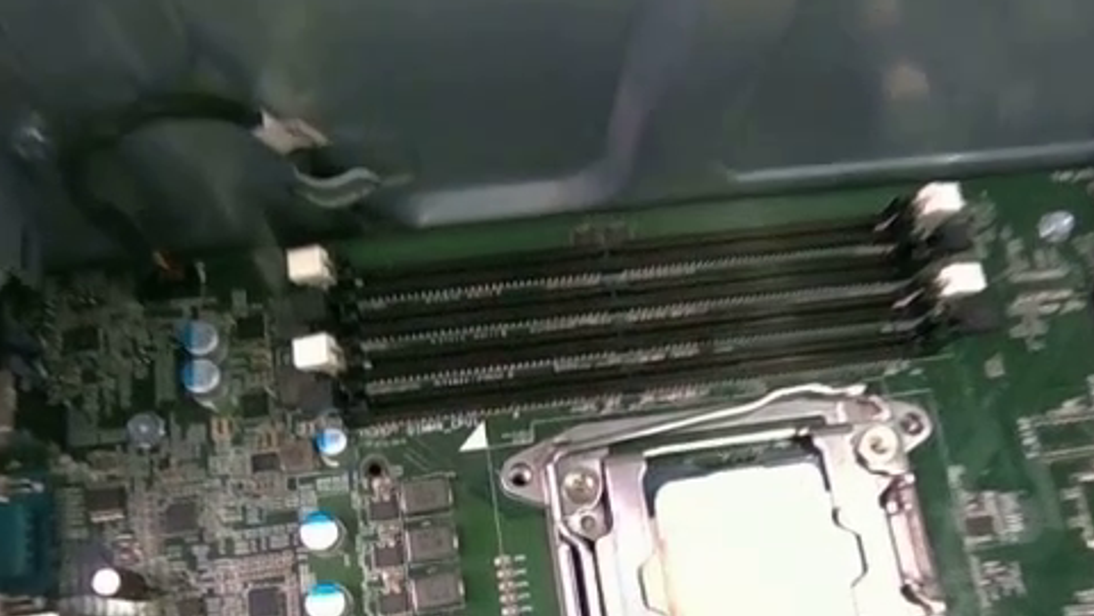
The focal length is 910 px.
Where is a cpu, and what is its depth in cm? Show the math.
Pixel: (760, 569)
Endpoints: (661, 581), (860, 559)
Span in pixels = sqrt((860 - 661)^2 + (581 - 559)^2) = 200 px
Physical span: about 4.5 cm
Depth = focal length * physical span / span in pixels = 910 * 4.5 / 200 = 20.5 cm
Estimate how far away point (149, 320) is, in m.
0.208
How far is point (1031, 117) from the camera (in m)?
0.213
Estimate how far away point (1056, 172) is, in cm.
23.6
